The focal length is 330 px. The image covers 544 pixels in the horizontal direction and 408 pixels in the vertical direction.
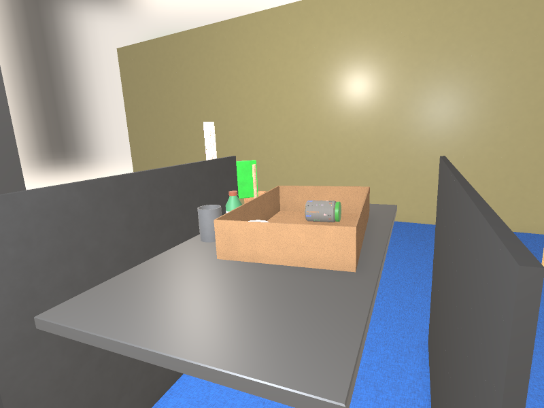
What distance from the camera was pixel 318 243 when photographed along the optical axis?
858 mm

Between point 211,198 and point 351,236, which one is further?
point 211,198

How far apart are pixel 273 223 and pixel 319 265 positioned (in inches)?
6.59

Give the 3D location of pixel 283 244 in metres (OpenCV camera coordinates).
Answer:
(0.030, 0.110, 0.893)

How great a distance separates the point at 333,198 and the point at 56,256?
3.351ft

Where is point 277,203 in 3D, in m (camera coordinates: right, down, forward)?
(0.026, -0.002, 1.481)

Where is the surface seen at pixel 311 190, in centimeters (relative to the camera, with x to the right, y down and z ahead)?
(17.5, -6.1, 144.8)

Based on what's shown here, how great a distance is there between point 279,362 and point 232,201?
68.4 centimetres

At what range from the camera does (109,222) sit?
1091 mm

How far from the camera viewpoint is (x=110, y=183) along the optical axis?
3.573ft

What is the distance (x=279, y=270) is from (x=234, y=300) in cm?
18.1

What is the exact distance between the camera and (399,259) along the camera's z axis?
266.1 centimetres

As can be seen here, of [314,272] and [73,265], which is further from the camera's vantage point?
[73,265]

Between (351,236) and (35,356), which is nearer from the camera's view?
(351,236)

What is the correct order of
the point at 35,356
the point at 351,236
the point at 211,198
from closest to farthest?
1. the point at 351,236
2. the point at 35,356
3. the point at 211,198

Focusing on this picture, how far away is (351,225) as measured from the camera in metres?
1.239

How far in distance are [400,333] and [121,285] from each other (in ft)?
4.745

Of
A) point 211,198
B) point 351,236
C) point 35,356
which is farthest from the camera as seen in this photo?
point 211,198

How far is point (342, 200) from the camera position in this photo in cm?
141.3

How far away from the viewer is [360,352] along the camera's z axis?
1.827 ft

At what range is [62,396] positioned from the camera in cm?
97.0

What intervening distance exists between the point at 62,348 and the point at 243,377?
0.750 meters

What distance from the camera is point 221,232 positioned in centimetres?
95.0
